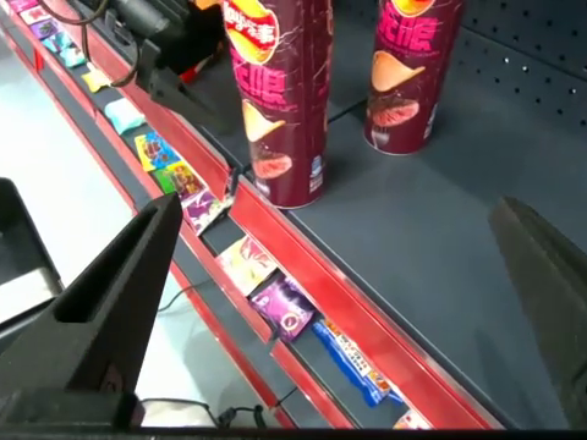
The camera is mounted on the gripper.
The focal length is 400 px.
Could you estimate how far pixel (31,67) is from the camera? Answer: Approximately 204.9 cm.
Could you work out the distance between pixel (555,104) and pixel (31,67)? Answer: Approximately 236.8 cm.
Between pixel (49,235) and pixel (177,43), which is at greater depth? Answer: Pixel (49,235).
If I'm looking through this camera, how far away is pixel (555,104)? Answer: Approximately 40.7 cm.
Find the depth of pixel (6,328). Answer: Approximately 44.6 cm.
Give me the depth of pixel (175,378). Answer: Approximately 118.2 cm.
